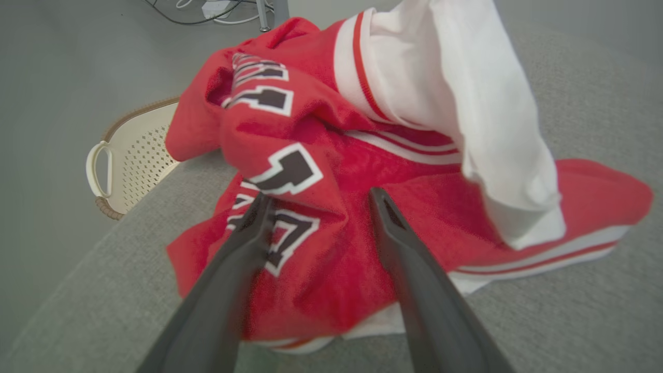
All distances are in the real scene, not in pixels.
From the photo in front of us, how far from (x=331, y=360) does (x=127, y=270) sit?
11.6 centimetres

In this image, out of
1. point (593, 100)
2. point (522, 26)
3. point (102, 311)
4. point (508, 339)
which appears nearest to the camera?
point (508, 339)

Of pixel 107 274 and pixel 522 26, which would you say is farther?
pixel 522 26

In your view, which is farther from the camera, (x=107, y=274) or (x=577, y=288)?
(x=107, y=274)

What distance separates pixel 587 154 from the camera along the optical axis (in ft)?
0.478

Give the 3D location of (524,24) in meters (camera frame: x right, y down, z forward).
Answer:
(0.200, -0.159, 0.248)

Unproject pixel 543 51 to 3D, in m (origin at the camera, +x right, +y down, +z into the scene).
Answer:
(0.193, -0.116, 0.217)

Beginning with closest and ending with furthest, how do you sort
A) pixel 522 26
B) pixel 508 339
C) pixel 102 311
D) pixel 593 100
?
pixel 508 339, pixel 102 311, pixel 593 100, pixel 522 26

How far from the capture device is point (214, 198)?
0.146 metres

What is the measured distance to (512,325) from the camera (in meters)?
0.103

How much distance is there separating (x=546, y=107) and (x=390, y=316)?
0.594ft

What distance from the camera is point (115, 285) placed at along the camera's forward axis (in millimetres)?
127

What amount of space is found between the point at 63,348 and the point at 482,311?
0.199 meters

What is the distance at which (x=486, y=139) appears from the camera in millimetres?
82

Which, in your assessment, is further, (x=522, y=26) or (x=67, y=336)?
(x=522, y=26)

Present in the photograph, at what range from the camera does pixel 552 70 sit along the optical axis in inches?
7.82

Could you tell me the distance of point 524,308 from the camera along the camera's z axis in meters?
0.105

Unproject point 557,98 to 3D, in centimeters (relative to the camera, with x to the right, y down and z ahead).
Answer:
(16.7, -5.9, 17.7)

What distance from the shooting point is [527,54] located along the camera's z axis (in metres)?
0.213

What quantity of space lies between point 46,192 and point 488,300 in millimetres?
902

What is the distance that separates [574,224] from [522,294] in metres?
0.037

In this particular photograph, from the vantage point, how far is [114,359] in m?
0.110

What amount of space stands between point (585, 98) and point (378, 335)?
223 millimetres
